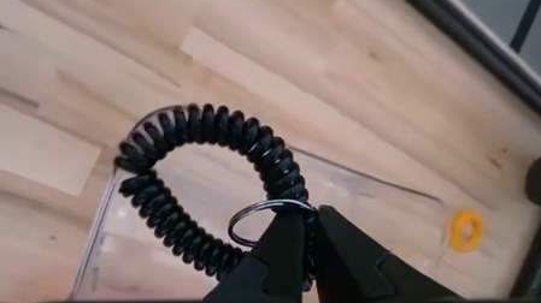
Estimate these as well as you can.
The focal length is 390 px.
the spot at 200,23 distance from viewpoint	32 cm
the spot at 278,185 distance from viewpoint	10 cm
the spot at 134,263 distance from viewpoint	32 cm
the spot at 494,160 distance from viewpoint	48 cm
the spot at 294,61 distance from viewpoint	36 cm
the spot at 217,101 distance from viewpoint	33 cm
